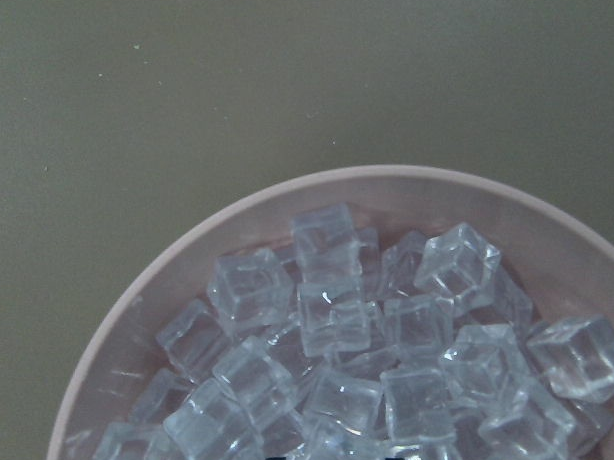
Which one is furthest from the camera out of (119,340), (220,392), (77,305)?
(77,305)

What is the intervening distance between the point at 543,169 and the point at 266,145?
5.75 inches

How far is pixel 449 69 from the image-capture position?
0.253m

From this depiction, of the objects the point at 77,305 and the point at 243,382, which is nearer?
the point at 243,382

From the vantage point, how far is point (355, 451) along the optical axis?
168 mm

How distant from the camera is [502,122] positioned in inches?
9.78

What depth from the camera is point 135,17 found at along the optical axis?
10.32 inches

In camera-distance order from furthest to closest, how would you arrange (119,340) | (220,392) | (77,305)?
(77,305) → (220,392) → (119,340)

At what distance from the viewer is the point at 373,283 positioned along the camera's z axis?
0.175 metres

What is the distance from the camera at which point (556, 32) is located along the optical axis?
25.5cm

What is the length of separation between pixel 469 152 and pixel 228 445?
0.601 feet

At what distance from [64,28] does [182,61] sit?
71 millimetres

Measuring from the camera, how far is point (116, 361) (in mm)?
148

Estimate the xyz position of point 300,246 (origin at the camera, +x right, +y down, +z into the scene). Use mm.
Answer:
(-2, 6, 169)

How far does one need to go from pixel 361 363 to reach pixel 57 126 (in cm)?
20.6

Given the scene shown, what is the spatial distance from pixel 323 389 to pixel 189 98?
17.0cm

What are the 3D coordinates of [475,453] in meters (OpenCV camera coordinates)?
(0.061, 0.080, 0.166)

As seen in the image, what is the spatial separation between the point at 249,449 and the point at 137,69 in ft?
0.673

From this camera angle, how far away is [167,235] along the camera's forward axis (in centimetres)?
24.5

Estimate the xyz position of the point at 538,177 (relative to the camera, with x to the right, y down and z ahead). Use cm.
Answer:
(12.1, -2.7, 24.4)

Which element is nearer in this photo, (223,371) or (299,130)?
(223,371)

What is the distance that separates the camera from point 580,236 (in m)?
0.145

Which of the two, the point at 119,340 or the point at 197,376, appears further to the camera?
the point at 197,376
